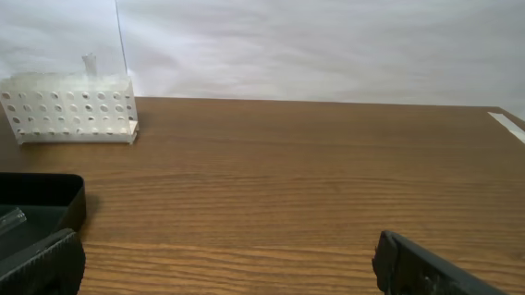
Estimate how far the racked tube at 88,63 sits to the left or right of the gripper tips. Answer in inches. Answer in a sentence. For the fingers to line up with the racked tube at 88,63, the hand should shift 9.0 inches to the left.
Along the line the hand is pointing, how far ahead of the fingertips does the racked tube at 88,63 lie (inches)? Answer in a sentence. Only counting the approach direction, the racked tube at 88,63 is forward of the fingertip plane by 14.1 inches.
